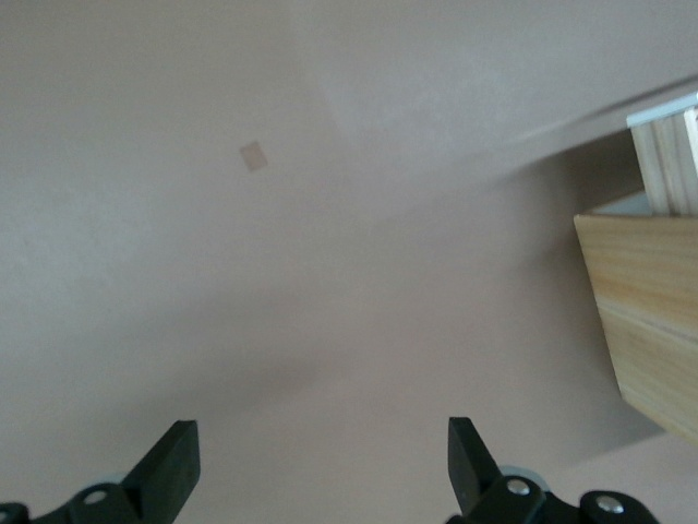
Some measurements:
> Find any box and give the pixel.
x=648, y=318
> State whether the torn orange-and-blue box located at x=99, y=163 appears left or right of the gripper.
I don't see a torn orange-and-blue box.
